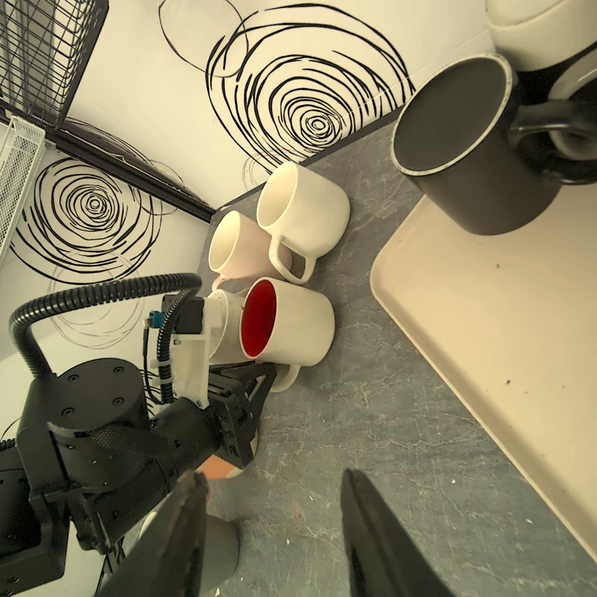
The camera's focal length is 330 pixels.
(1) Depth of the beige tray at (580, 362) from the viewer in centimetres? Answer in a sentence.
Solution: The beige tray at (580, 362) has a depth from the camera of 20.5 cm.
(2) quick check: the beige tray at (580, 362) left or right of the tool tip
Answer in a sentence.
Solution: Horizontally, the beige tray at (580, 362) is offset from the gripper to the right.
